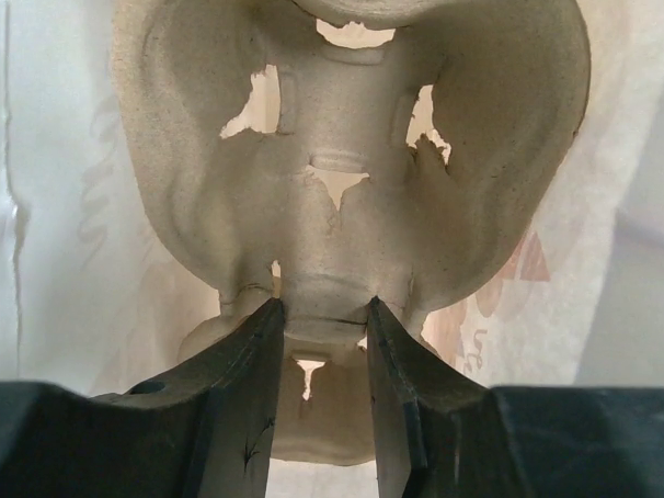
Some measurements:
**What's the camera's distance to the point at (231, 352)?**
9 centimeters.

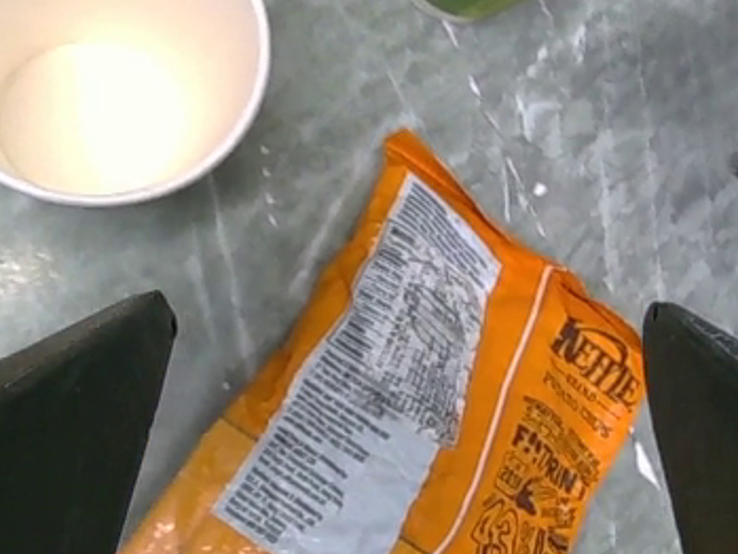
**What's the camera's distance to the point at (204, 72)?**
29 centimeters.

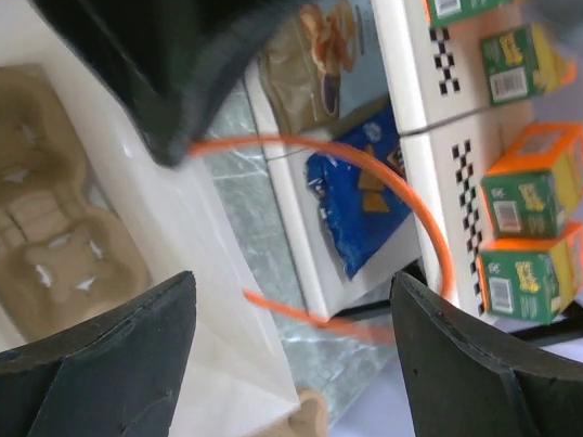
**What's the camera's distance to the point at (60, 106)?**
36 centimeters.

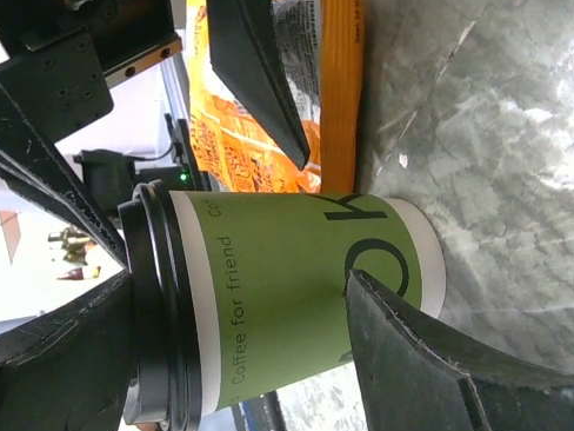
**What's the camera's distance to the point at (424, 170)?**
19 centimeters.

